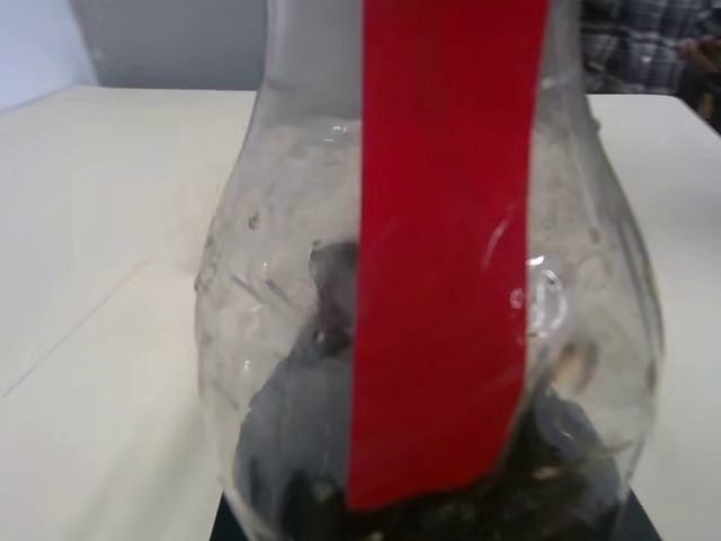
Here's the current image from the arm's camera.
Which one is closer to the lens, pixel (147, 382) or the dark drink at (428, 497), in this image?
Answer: the dark drink at (428, 497)
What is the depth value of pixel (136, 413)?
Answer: 20.0cm
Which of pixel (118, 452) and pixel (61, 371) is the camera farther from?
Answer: pixel (61, 371)
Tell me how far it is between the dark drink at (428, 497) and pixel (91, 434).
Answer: 19.7cm
